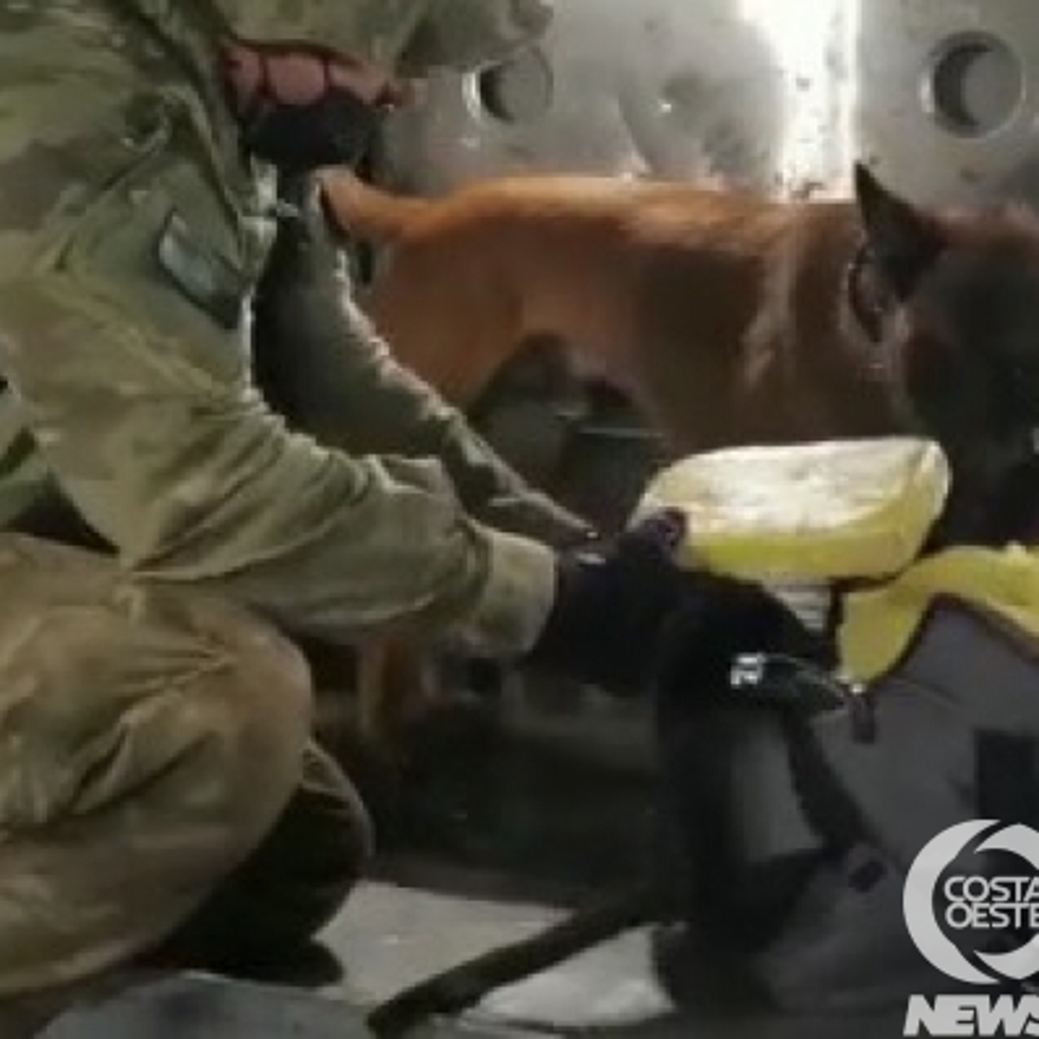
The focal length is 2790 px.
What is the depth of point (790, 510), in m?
1.46
